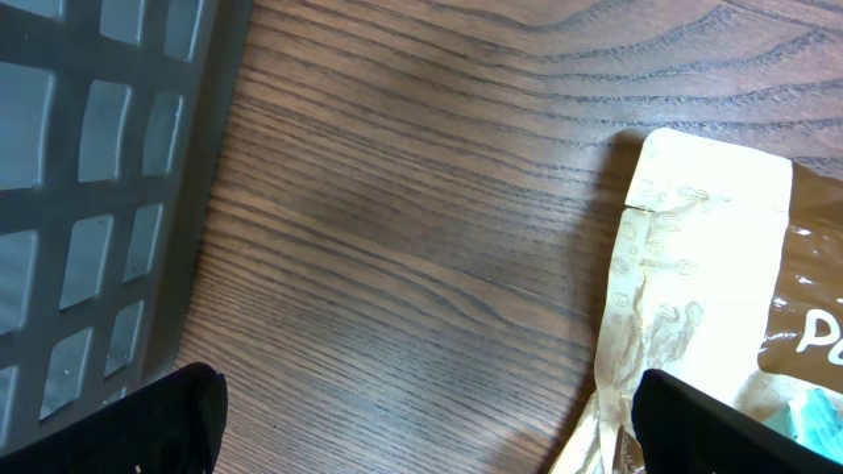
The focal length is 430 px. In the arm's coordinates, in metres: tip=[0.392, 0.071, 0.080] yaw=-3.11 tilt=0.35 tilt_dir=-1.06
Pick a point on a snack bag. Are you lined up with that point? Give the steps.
Snack bag: at (725, 311)
Where the gripper would land: (455, 290)
Gap right in the image: about 0.082 m
Gap up in the image: about 0.010 m, ignoring height (the point only appears below the landing spot because of the viewpoint)
Image right, in the arm's axes = (cos(yaw), sin(yaw)) = (cos(-3.11), sin(-3.11)) = (-1.000, -0.032)
Image up, in the arm's axes = (-sin(yaw), cos(yaw)) = (0.032, -1.000)
Move = gap right * image right + gap up * image up = 0.082 * (-1.000, -0.032) + 0.010 * (0.032, -1.000) = (-0.082, -0.013) m
Goal = tip + move = (0.392, 0.071) + (-0.082, -0.013) = (0.310, 0.058) m
Length of the move = sqrt((-0.082)^2 + (-0.013)^2) = 0.083 m
Lined up (within 0.02 m)? 0.083 >= 0.02, so no
